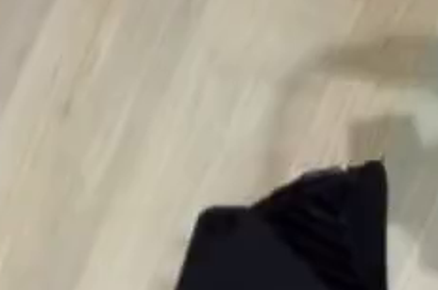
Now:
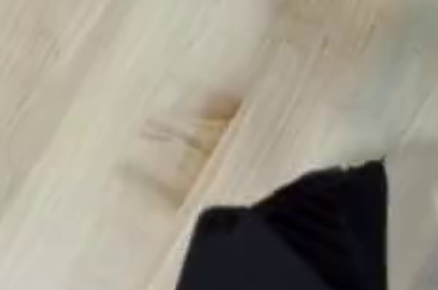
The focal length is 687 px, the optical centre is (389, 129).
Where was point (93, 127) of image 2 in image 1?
[125, 250]
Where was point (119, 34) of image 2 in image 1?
[138, 161]
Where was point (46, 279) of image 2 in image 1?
out of view
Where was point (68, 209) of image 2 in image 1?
out of view
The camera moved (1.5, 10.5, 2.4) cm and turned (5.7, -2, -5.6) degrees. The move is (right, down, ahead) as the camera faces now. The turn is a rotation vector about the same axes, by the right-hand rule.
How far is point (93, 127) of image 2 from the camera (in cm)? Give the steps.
Match in image 1: (125, 250)
Lens distortion: small
Without the rotation = (125, 250) rotated by (-5.7, 2, 5.6) degrees = (133, 294)
Parallax in y = 294 − 127 = 167 px
Pixels from centre = 294 − 129 = 165 px
Depth = (focal length × move down − pixels from centre × move ahead) / parallax = (687 × 10.5 − 165 × 2.4) / 167 = (7213.5 − 396) / 167 = 6817.5 / 167 = 40.8 cm
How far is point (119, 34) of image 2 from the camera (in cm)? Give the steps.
Match in image 1: (138, 161)
Lens distortion: small
Without the rotation = (138, 161) rotated by (-5.7, 2, 5.6) degrees = (158, 206)
Parallax in y = 206 − 34 = 172 px
Pixels from centre = 206 − 129 = 77 px
Depth = (focal length × move down − pixels from centre × move ahead) / parallax = (687 × 10.5 − 77 × 2.4) / 172 = (7213.5 − 184.8) / 172 = 7028.7 / 172 = 40.9 cm
